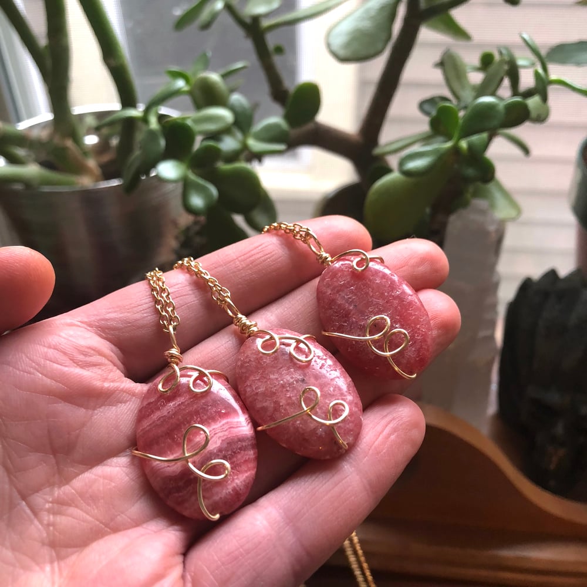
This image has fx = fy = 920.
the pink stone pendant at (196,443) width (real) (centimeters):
2.4
